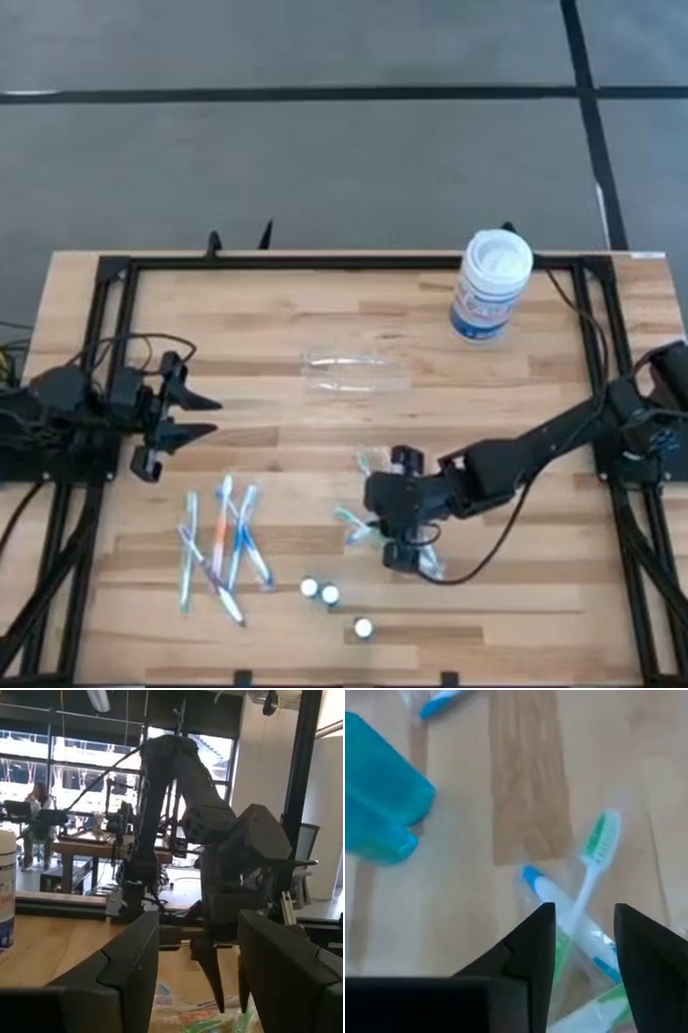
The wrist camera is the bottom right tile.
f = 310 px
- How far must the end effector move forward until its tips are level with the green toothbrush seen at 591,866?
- ~0.058 metres
